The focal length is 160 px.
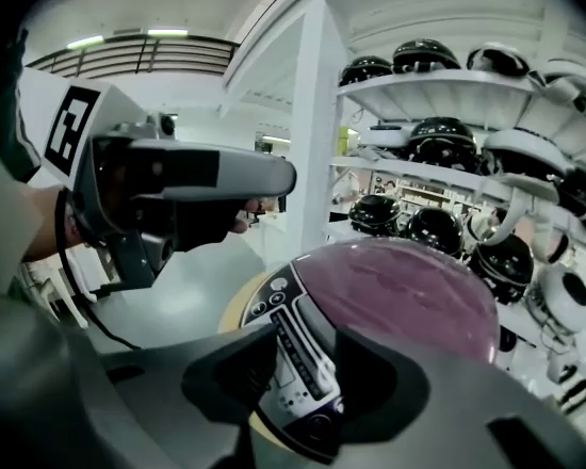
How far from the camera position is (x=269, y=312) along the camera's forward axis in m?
0.143

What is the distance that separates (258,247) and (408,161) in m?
2.239

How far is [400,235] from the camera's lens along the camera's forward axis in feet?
2.831

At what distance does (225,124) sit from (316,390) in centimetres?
458.9

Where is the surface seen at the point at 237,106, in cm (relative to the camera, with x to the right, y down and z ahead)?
(-113.4, -252.3, 267.1)

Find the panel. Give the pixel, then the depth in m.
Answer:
(293, 366), 0.096 m

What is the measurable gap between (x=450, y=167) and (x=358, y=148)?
1.470 feet

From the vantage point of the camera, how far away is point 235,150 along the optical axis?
78 mm

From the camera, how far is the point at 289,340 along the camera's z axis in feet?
0.372

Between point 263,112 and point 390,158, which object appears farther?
point 263,112

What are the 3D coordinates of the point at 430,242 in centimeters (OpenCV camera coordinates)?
(62.6, 2.9, 58.4)

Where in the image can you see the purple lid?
[404, 290]

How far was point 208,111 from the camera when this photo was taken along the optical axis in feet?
10.077

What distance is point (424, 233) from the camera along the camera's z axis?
0.608 m

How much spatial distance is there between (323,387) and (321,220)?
1.044m

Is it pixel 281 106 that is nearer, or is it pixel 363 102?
pixel 363 102

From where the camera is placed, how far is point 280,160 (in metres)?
0.086

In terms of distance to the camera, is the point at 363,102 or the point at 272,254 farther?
the point at 272,254

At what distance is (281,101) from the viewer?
2.819 m
